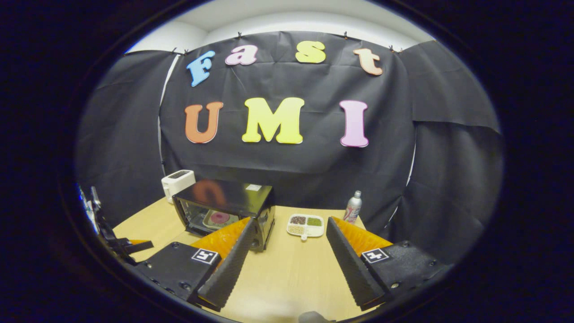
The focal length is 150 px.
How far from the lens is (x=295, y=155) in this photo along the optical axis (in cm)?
75.7

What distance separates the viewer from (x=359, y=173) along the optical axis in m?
0.728

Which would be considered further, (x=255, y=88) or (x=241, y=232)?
(x=255, y=88)

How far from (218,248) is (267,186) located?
0.463 m

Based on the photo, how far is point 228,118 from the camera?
74.2 cm

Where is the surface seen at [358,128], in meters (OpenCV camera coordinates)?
(0.367, -0.215, 0.674)

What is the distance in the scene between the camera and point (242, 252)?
0.307 ft

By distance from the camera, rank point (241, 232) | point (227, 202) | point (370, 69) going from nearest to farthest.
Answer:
point (241, 232), point (227, 202), point (370, 69)

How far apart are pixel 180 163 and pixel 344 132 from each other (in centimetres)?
109.6

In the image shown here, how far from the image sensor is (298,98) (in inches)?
27.24

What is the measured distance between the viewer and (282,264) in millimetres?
350

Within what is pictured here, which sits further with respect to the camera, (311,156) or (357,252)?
(311,156)

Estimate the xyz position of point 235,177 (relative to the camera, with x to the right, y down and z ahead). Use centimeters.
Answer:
(-32.1, 9.0, 82.9)

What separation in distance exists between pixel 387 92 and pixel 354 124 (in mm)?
352

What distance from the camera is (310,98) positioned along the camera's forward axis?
0.683m

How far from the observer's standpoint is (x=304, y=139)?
0.732 meters

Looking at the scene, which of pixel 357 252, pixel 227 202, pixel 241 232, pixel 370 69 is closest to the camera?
pixel 357 252

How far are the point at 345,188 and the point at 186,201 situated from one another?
0.766 m

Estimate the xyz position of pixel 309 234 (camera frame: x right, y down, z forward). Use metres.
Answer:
(0.082, 0.307, 0.492)

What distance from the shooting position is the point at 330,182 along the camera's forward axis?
30.03 inches

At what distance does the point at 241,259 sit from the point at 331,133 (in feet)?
2.373

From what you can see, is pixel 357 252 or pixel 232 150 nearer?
pixel 357 252

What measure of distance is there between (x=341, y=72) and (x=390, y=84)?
339 mm
